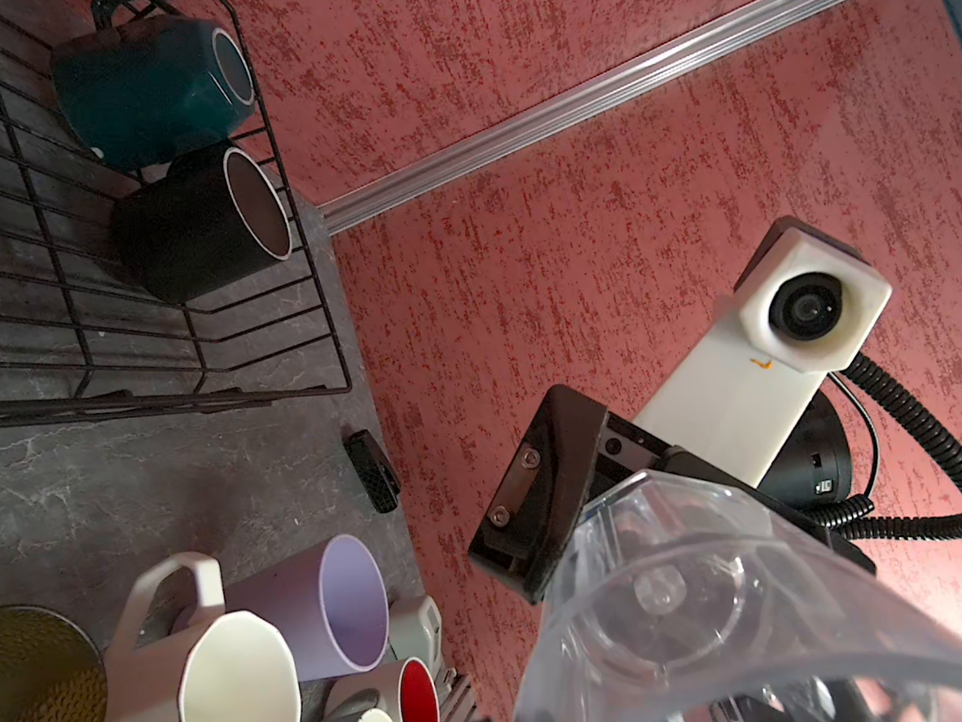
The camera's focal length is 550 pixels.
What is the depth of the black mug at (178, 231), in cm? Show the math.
Actual size ≈ 12.2 cm
Edges: (120, 256), (274, 191)
Apparent size = √((274 - 120)² + (256 - 191)²) = 167 px
Distance from the camera = focal length · actual size / apparent size = 550 · 12.2 / 167 = 40.2 cm
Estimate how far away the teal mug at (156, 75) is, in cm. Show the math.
Actual size ≈ 12.0 cm
Edges: (96, 154), (200, 19)
Apparent size = √((200 - 96)² + (154 - 19)²) = 170 px
Distance from the camera = focal length · actual size / apparent size = 550 · 12.0 / 170 = 38.8 cm
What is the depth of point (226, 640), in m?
0.299
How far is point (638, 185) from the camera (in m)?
0.834
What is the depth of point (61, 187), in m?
0.396
